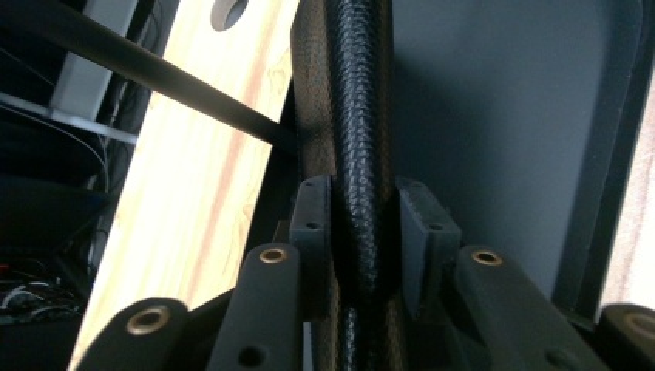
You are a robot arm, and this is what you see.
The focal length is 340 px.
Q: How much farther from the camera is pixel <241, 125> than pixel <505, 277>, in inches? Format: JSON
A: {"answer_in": 3.6}
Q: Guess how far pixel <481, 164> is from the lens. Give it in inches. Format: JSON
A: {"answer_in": 6.3}
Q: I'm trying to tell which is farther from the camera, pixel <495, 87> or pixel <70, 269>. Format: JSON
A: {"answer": "pixel <70, 269>"}
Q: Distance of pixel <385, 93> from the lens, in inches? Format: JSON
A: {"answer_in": 4.0}
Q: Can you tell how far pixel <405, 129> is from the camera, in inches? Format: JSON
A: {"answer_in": 7.2}
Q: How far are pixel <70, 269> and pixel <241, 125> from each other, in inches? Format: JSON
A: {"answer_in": 61.3}
